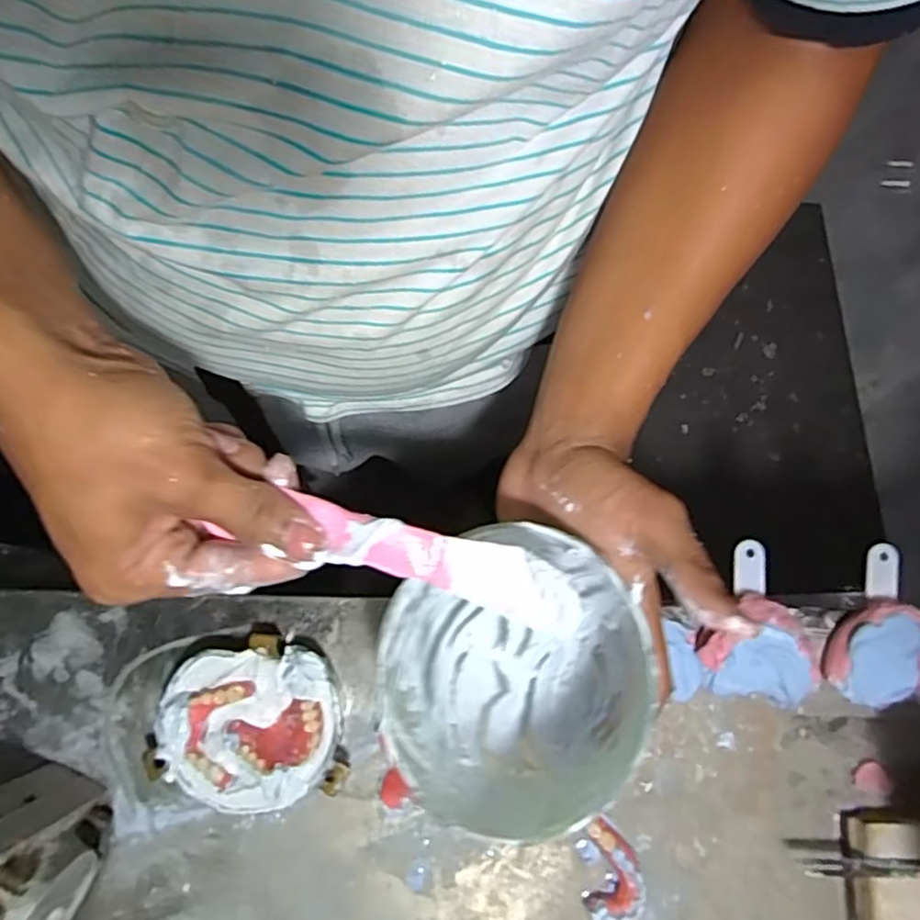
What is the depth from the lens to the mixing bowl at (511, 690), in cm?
31.7
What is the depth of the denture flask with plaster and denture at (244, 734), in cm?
40.7
